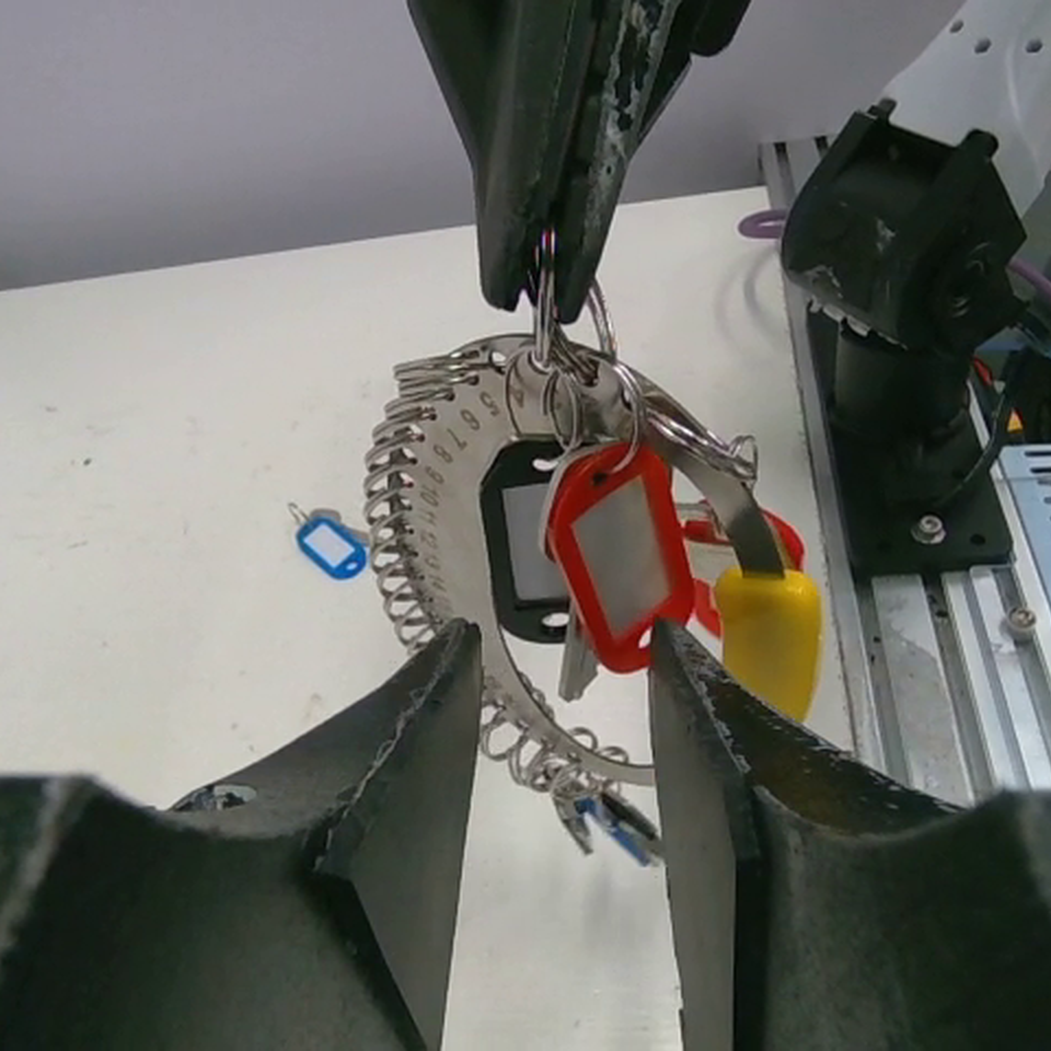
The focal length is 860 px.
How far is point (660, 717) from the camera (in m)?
0.130
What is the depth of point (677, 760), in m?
0.107
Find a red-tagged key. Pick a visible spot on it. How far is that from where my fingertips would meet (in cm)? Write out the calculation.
Where the fingertips would meet: at (568, 638), depth ≈ 14.9 cm
Red-tagged key: at (614, 524), depth ≈ 14.6 cm
Forward = object depth - fingertip depth = 14.6 - 14.9 = -0.3 cm
Right of the fingertips ≈ 0.8 cm
Down from the fingertips ≈ -2.0 cm
Distance = √(forward² + right² + down²) = √((-0.3)² + 0.8² + (-2.0)²) = 2.2 cm
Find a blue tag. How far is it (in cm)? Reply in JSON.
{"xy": [331, 546], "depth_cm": 45.6}
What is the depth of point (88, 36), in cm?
62.0
